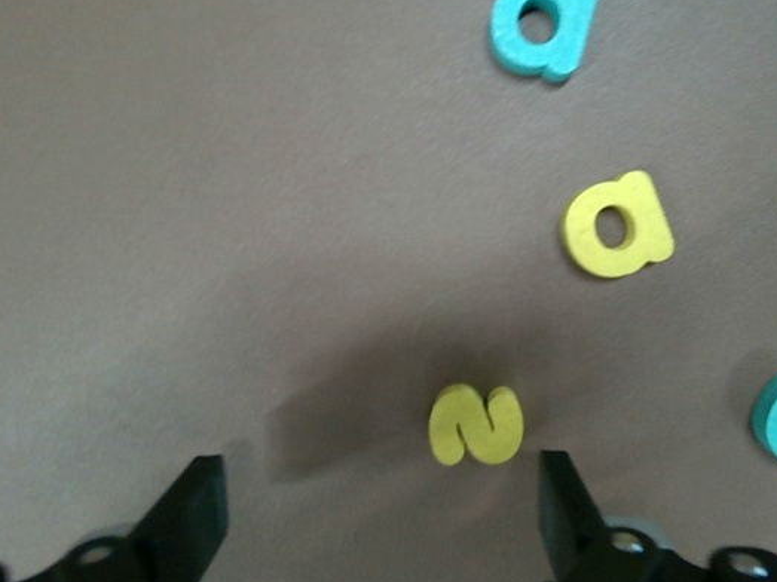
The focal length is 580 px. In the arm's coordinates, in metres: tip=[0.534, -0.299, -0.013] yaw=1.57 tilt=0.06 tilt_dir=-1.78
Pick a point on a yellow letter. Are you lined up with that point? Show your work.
Yellow letter: at (632, 195)
Where the gripper would land: (384, 467)
Gap right in the picture ≈ 0.067 m
Gap up in the picture ≈ 0.076 m
Picture right, in the arm's axes = (cos(yaw), sin(yaw)) = (cos(1.57), sin(1.57)) = (0.001, 1.000)
Picture up, in the arm's axes = (-sin(yaw), cos(yaw)) = (-1.000, 0.001)
Move = gap right × picture right + gap up × picture up = 0.067 × (0.001, 1.000) + 0.076 × (-1.000, 0.001) = (-0.076, 0.067) m
Target = tip + move = (0.534, -0.299) + (-0.076, 0.067) = (0.458, -0.232) m
Distance to move = √((-0.076)² + 0.067²) = 0.101 m
Lined up (within 0.02 m)? 0.101 ≥ 0.02, so no
